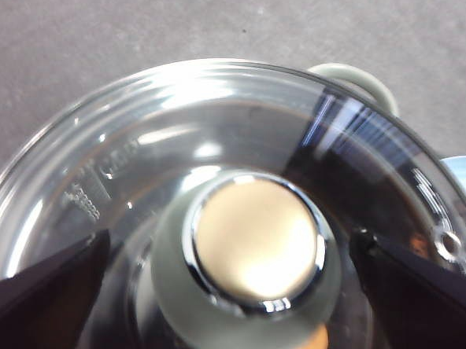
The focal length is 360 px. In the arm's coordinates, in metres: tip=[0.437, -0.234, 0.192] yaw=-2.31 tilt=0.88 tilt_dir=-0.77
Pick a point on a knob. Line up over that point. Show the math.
Knob: at (253, 254)
Spot straight below the gripper: (231, 239)
Error right in the picture ~ 0.007 m
Error up in the picture ~ -0.010 m
Picture right, in the arm's axes = (cos(yaw), sin(yaw)) = (cos(-2.31), sin(-2.31)) = (-0.674, -0.739)
Picture up, in the arm's axes = (-sin(yaw), cos(yaw)) = (0.739, -0.674)
Move = error right * picture right + error up * picture up = 0.007 * (-0.674, -0.739) + (-0.010) * (0.739, -0.674) = (-0.012, 0.002) m
New position = tip + move = (0.437, -0.234) + (-0.012, 0.002) = (0.425, -0.232) m
Length of the move = sqrt((-0.012)**2 + 0.002**2) = 0.012 m
Already lined up (within 0.02 m)? 0.012 < 0.02, so yes
